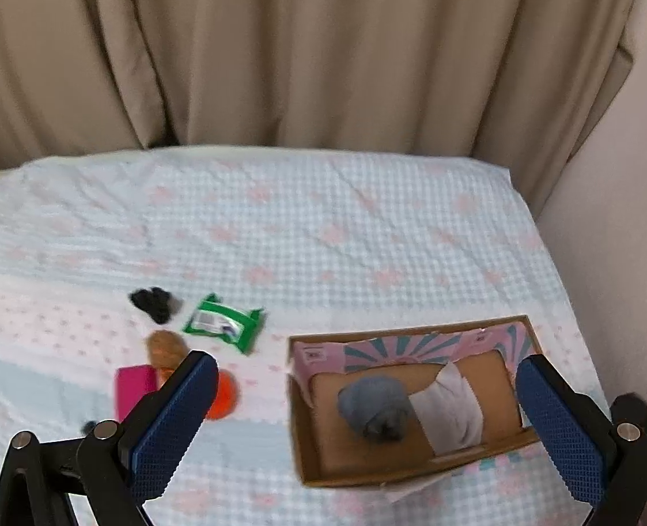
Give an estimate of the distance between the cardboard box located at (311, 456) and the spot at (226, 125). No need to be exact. 691 millimetres
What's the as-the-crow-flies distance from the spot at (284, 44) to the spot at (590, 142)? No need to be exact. 737 millimetres
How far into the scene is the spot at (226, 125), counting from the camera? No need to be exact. 754 millimetres
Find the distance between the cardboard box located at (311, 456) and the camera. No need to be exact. 377 millimetres
